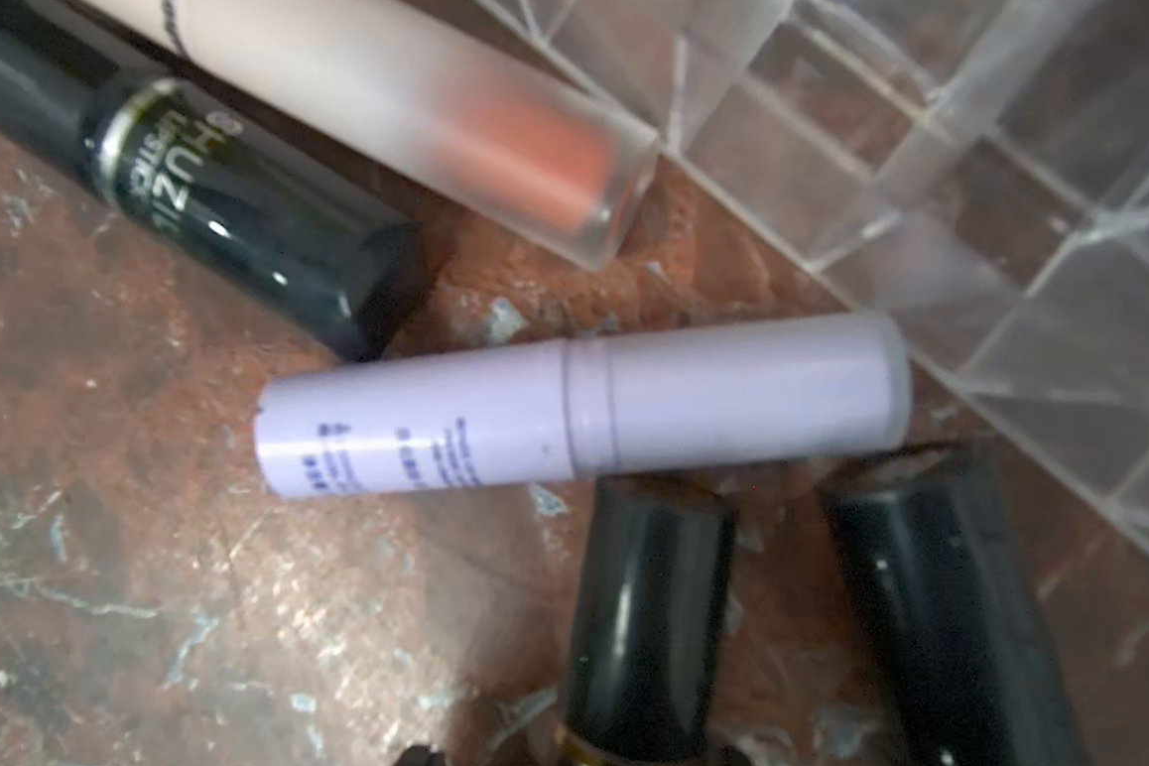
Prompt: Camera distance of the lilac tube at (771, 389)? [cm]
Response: 8.1 centimetres from the camera.

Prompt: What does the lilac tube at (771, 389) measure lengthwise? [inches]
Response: Around 3.2 inches, longest side.

